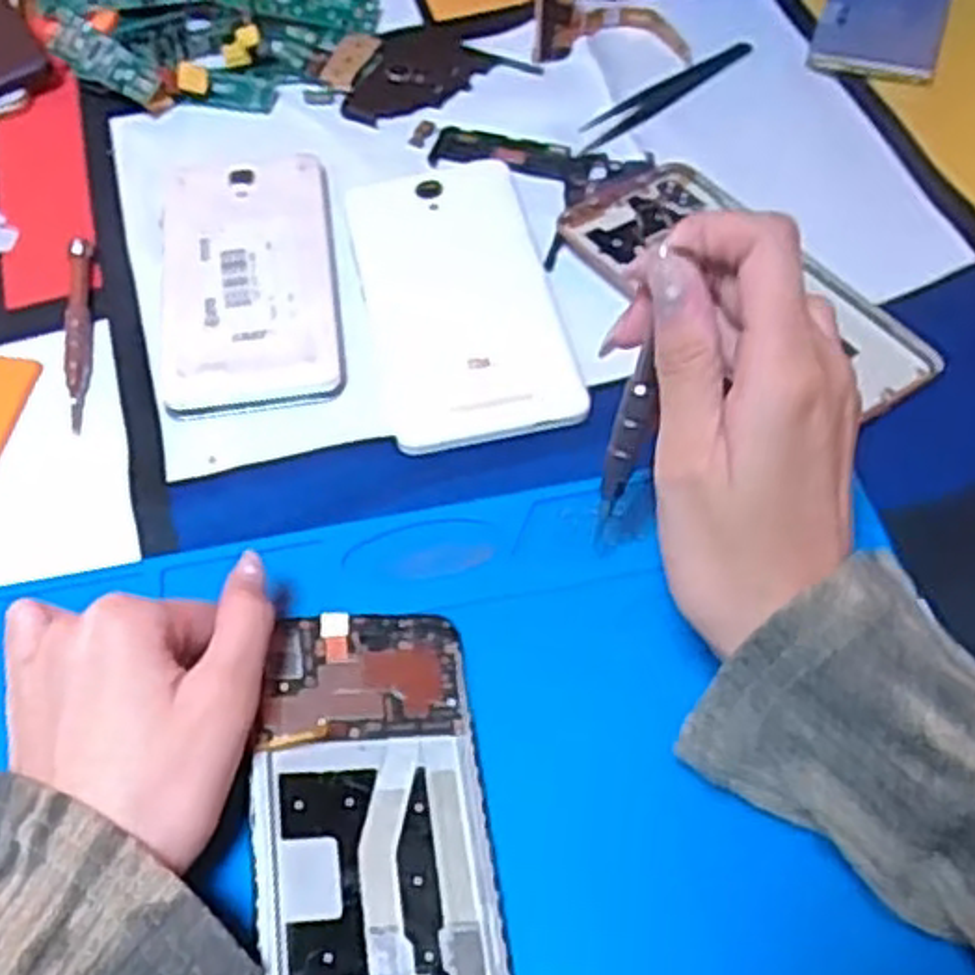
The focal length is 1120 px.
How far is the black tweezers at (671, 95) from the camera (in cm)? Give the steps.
Edges: (583, 149), (750, 53)
True span across the line of sight ≈ 9.0 cm
Apparent span = sqrt((750 - 583)^2 + (149 - 53)^2) = 193 px
Depth = focal length * true span / apparent span = 1120 * 9.0 / 193 = 52.2 cm
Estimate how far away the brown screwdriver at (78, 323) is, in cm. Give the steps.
Edges: (80, 237), (77, 434)
True span across the line of sight ≈ 8.2 cm
Apparent span = sqrt((80 - 77)^2 + (434 - 237)^2) = 197 px
Depth = focal length * true span / apparent span = 1120 * 8.2 / 197 = 46.6 cm
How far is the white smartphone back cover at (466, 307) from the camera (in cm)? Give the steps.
Edges: (441, 167), (497, 440)
True span across the line of sight ≈ 11.4 cm
Apparent span = sqrt((497 - 441)^2 + (440 - 167)^2) = 279 px
Depth = focal length * true span / apparent span = 1120 * 11.4 / 279 = 45.8 cm
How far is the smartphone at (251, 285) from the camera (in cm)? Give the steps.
Edges: (251, 165), (251, 408)
True span across the line of sight ≈ 10.3 cm
Apparent span = 408 - 165 = 243 px
Depth = focal length * true span / apparent span = 1120 * 10.3 / 243 = 47.5 cm
